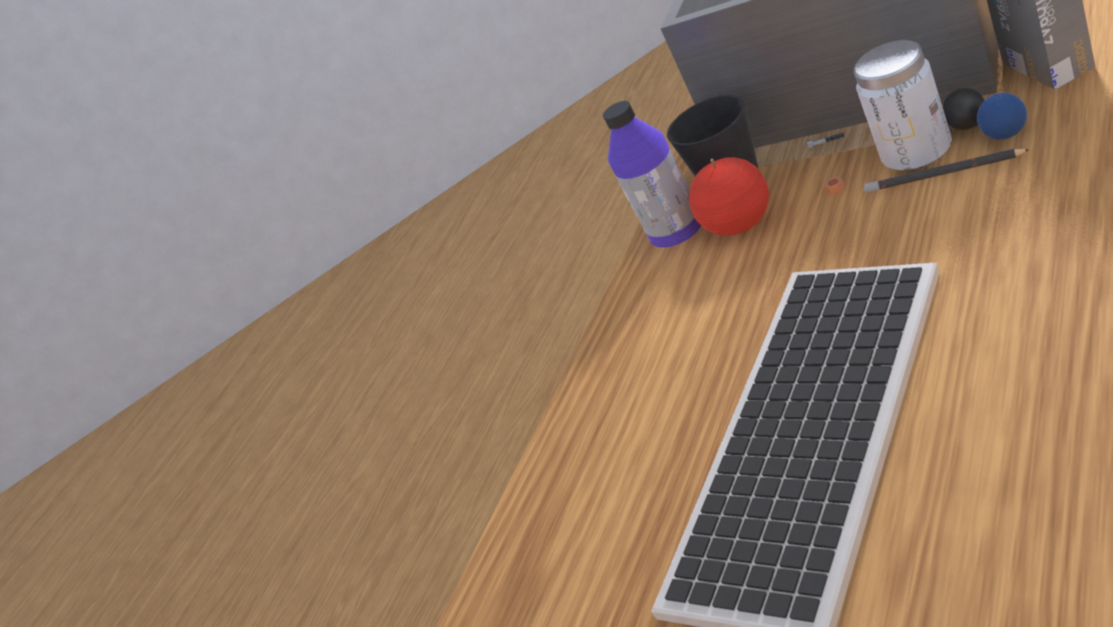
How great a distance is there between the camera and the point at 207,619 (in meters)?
2.419

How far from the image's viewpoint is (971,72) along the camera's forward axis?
1.013 m

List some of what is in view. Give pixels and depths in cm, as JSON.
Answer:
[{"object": "ball", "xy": [962, 108], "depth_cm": 97.2}, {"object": "cup", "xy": [708, 125], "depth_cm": 112.5}]

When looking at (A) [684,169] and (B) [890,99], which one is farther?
(A) [684,169]

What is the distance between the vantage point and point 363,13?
10.688 ft

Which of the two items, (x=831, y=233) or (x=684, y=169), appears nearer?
(x=831, y=233)

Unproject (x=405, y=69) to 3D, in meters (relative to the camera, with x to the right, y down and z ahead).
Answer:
(-0.497, -0.803, 3.379)

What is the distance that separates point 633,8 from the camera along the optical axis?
358.8 cm

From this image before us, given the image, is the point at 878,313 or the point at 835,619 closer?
the point at 835,619

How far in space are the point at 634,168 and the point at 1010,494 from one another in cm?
49.1

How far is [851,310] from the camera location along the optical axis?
0.857m

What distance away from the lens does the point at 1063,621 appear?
0.601 meters

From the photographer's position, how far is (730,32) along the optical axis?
1.064m

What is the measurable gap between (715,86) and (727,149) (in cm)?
9.5

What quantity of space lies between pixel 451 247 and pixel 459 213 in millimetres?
203

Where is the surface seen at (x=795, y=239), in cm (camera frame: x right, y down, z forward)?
(23.2, -7.2, 99.5)

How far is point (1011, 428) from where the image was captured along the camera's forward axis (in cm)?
71.8

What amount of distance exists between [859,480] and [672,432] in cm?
18.7
